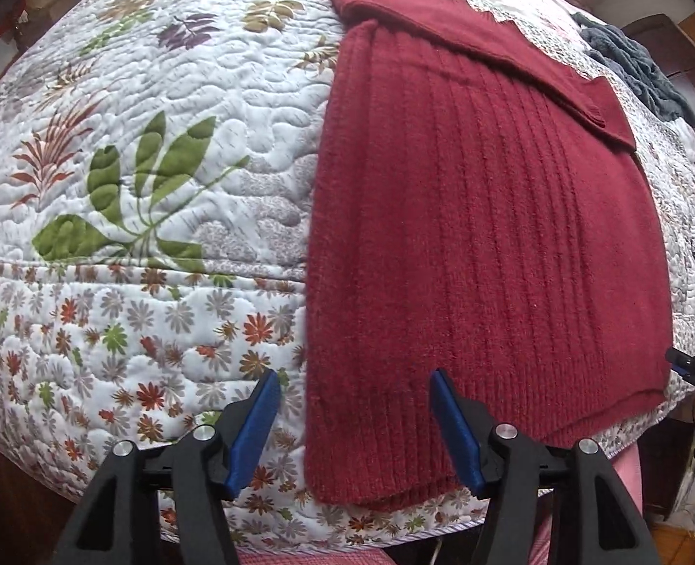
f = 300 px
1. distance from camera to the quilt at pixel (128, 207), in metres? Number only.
0.115
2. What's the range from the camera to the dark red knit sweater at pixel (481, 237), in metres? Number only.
0.165
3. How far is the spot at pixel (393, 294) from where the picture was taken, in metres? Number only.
0.142
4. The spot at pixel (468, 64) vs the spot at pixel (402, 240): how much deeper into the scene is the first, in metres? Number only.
0.069
